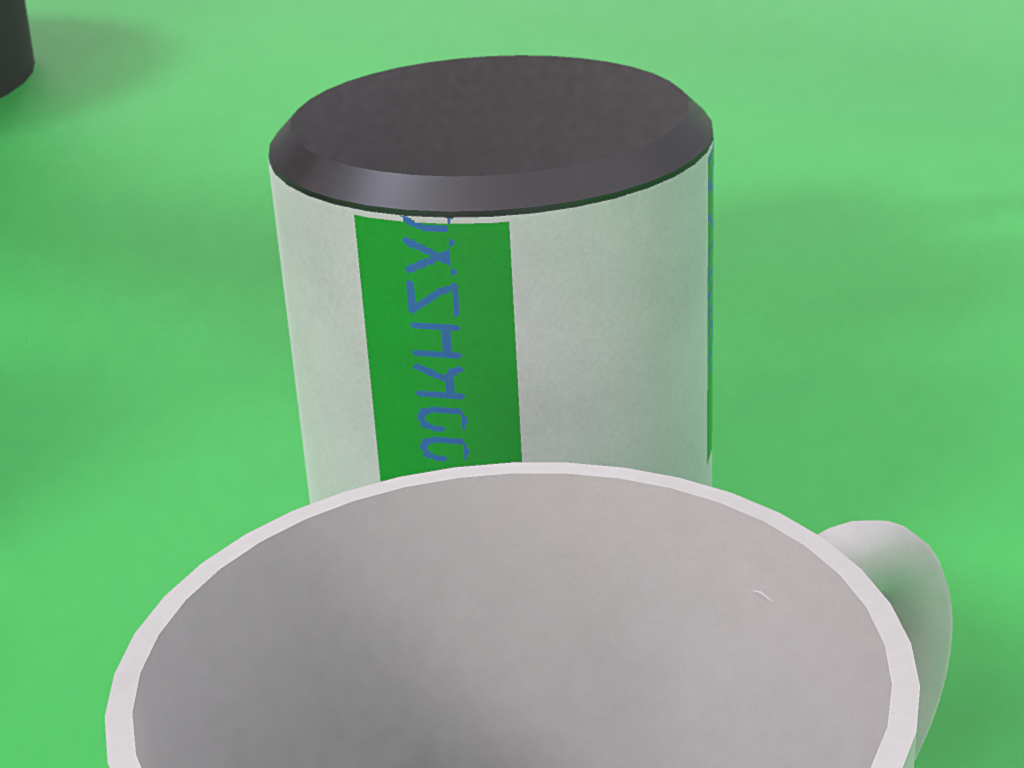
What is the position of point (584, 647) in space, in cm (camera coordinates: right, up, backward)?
(1.1, -3.8, -23.7)

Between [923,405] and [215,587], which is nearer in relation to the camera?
[215,587]

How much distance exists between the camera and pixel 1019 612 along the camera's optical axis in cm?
32.4

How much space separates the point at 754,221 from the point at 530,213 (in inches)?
11.44

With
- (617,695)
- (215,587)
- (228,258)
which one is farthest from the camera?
(228,258)

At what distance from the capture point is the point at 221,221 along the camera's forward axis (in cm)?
54.4

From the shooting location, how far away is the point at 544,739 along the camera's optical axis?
245mm

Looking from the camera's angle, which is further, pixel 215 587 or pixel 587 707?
pixel 587 707

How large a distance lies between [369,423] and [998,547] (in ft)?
0.501

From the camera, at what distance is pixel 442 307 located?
0.248 m

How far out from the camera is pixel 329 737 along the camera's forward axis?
233 mm

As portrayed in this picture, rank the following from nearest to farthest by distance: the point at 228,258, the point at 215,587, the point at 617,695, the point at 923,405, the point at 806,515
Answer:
the point at 215,587, the point at 617,695, the point at 806,515, the point at 923,405, the point at 228,258

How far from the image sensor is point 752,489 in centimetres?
37.2

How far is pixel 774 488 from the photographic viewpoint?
1.219 ft

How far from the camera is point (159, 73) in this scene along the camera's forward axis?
0.713 m

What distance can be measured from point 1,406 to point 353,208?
0.215 meters

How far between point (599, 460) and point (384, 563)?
0.050m

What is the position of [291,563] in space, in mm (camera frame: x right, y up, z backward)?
(-29, -24, -217)

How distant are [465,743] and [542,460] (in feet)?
0.150

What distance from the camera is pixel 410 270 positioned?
0.808ft

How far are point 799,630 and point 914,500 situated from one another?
0.162 meters

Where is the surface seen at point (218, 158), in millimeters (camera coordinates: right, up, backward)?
(-108, 83, -604)
